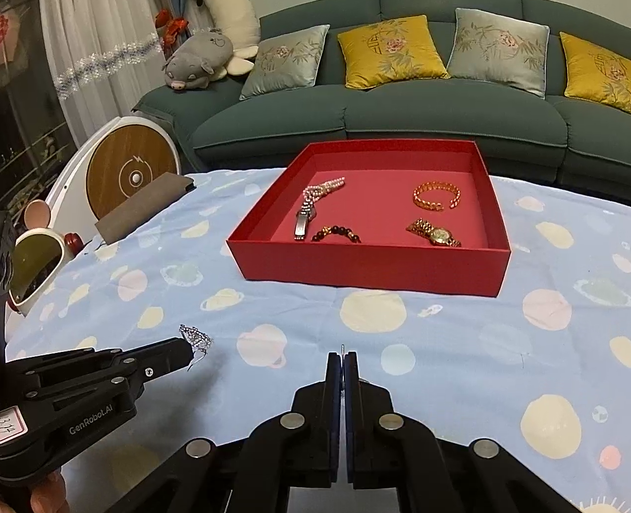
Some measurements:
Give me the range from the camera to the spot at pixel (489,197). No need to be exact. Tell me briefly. Seen from the camera, the spot at pixel (489,197) lies at a depth of 10 inches.
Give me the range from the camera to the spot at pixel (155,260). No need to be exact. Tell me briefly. Seen from the camera, the spot at pixel (155,260) lies at a depth of 15 inches.
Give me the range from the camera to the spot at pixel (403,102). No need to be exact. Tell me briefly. Seen from the camera, the spot at pixel (403,102) lies at a depth of 33 inches.
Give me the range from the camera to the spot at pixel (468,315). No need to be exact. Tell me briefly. Seen from the camera, the spot at pixel (468,315) lies at a depth of 8 inches.
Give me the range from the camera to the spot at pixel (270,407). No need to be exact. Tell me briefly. Seen from the camera, the spot at pixel (270,407) lies at a depth of 8 inches.
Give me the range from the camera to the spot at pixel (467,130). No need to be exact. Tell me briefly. Seen from the camera, the spot at pixel (467,130) lies at a depth of 29 inches.
